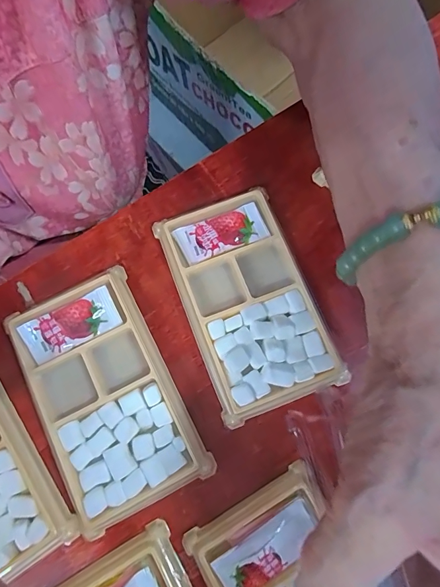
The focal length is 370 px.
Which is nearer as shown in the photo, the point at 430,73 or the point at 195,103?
the point at 430,73

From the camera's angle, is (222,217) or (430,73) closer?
(430,73)

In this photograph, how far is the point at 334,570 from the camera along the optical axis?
11.1cm

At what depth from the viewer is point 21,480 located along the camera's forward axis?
0.20m

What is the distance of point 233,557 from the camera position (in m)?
0.19

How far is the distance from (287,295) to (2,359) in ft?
0.59

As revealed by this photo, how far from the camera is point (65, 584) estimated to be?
0.605 feet

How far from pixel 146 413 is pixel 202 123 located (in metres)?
0.55

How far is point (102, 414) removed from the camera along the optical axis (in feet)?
0.71

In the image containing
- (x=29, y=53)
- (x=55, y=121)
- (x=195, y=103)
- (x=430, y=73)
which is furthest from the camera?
(x=195, y=103)

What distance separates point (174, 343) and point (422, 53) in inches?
7.94

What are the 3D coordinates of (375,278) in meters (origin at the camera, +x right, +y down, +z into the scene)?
(0.065, -0.006, 0.155)

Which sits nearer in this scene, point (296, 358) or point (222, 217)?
point (296, 358)

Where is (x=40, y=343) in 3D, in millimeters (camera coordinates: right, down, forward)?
(-109, 30, 227)

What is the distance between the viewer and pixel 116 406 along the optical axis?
218mm

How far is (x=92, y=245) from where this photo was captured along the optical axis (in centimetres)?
25.3

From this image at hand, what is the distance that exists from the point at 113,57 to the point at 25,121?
0.07 metres

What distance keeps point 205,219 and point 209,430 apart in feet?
0.43

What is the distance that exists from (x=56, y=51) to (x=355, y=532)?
0.25 m

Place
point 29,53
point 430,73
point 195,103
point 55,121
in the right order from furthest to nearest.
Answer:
1. point 195,103
2. point 55,121
3. point 29,53
4. point 430,73

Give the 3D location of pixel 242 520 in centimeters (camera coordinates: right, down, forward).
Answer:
(1.2, 12.5, 20.4)

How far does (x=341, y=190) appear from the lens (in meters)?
0.19

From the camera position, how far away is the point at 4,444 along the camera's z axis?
20.9 centimetres
